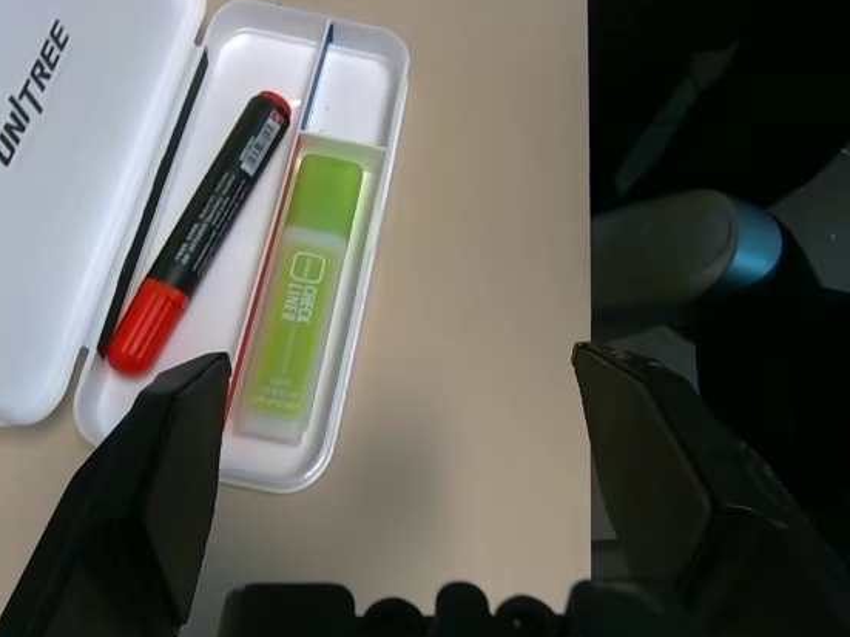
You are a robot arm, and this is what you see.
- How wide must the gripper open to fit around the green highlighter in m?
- 0.025 meters
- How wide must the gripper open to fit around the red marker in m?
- 0.016 meters
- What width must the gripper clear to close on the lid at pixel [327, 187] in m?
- 0.025 meters
